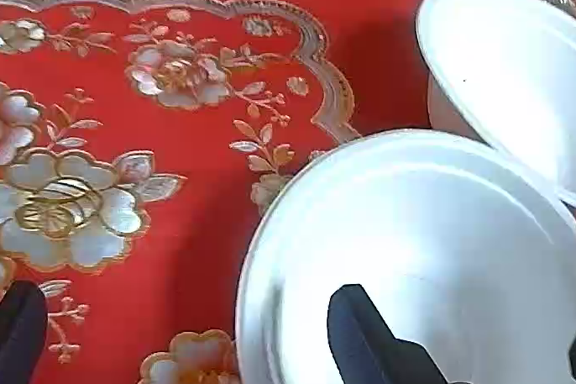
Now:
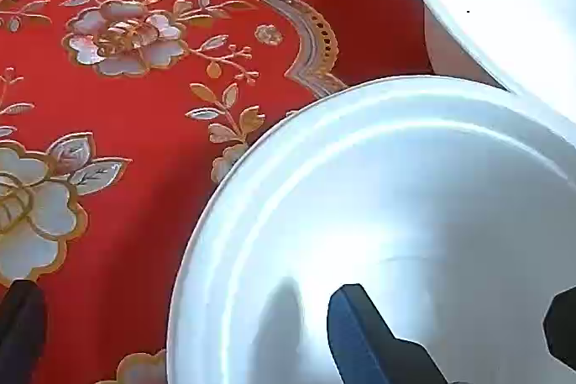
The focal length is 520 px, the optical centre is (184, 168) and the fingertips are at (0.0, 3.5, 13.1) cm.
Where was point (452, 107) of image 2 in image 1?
[453, 157]
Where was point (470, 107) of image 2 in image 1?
[467, 159]
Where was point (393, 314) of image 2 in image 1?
[395, 318]
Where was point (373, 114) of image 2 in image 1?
[391, 157]
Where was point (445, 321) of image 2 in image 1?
[435, 331]
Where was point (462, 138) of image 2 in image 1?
[460, 183]
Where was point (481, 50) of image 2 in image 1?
[473, 114]
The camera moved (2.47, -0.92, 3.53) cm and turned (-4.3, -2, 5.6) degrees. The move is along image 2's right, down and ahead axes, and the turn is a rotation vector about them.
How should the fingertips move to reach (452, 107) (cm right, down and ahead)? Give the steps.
Match in image 1: (453, 157)
Lens distortion: too large to triangulate
Depth by eye ≈ 12.1 cm
Right of the camera ≈ 6.9 cm
Down from the camera ≈ -1.6 cm
From the fingertips = (right, down, depth) − fingertips = (6.9, -1.6, 12.1) − (0.0, 3.5, 13.1) = (6.9, -5.1, -1.0) cm
If I closed now, would that point be between the fingertips? no
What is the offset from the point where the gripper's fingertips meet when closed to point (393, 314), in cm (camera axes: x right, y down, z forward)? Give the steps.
Match in image 1: (395, 318)
Lens distortion: noticeable, but triangulation still works here
Without the rotation = (395, 318) rotated by (4.3, 2, -5.6) degrees = (424, 257)
Shift in y = 257 − 314 = -57 px
Pixels from centre = 257 − 168 = 89 px
Depth = (focal length × move down − pixels from centre × move ahead) / shift = (520 × (-0.92) − 89 × 3.53) / (-57) = (-478.4 − 314.17) / (-57) = -792.57 / (-57) = 13.9 cm
Right of the camera ≈ 6.1 cm
Down from the camera ≈ 4.3 cm
From the fingertips = (right, down, depth) − fingertips = (6.1, 4.3, 13.9) − (0.0, 3.5, 13.1) = (6.1, 0.8, 0.8) cm
If I closed now, would that point be between the fingertips? no
